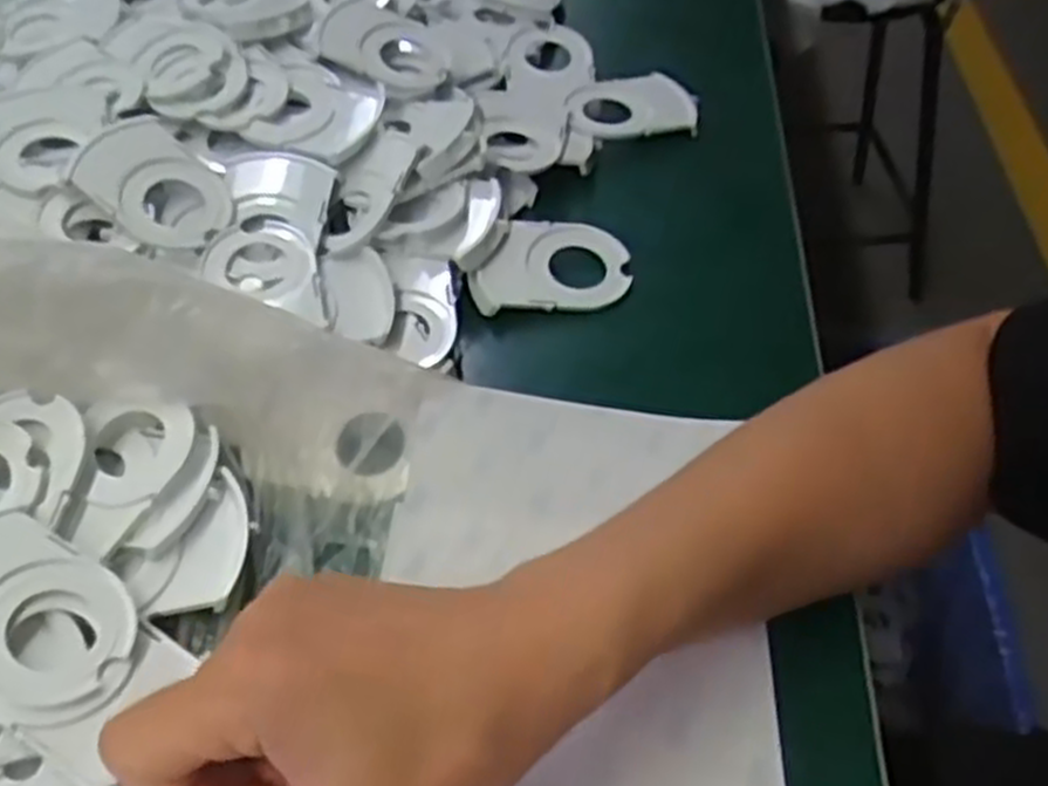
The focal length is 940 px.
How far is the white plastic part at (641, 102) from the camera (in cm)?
56.4
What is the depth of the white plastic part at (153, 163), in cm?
46.2
